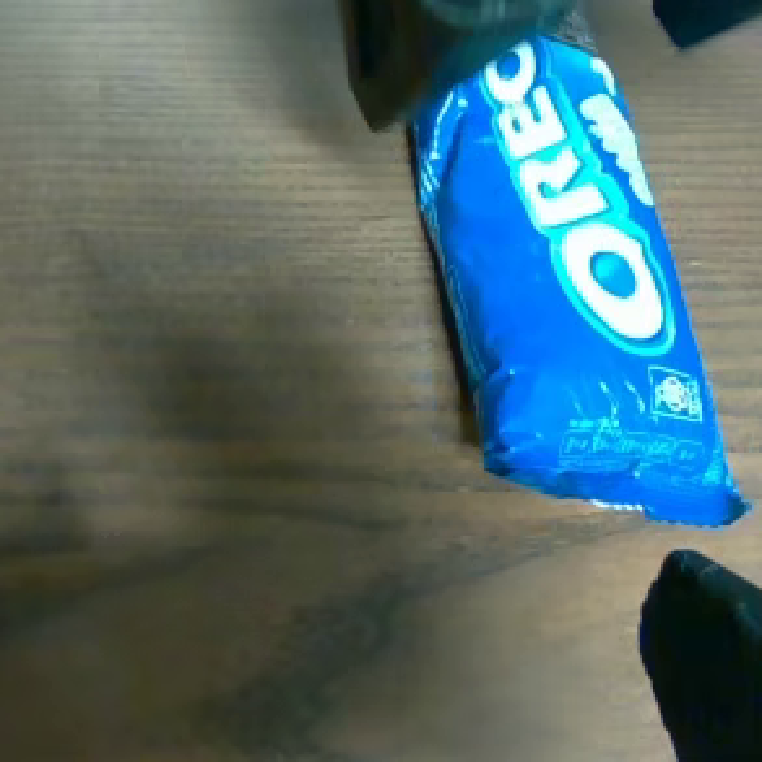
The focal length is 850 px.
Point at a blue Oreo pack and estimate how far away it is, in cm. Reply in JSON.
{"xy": [557, 266], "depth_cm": 18.3}
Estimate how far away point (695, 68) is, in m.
0.253
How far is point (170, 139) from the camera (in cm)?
22.6
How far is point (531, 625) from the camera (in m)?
0.175
